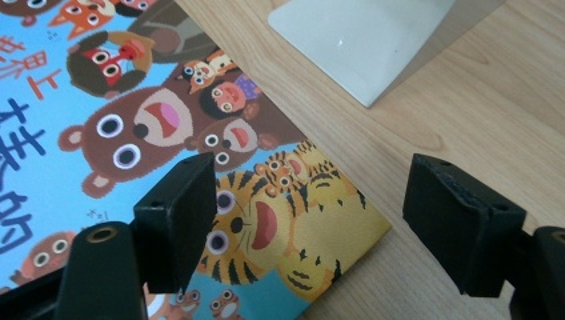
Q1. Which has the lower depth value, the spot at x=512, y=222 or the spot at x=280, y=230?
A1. the spot at x=512, y=222

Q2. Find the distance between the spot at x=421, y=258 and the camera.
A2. approximately 115 mm

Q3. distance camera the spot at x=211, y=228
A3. approximately 100 mm

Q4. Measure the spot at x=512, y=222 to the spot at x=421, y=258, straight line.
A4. approximately 60 mm

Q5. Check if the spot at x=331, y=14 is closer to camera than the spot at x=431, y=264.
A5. no

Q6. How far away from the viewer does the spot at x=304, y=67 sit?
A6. approximately 155 mm

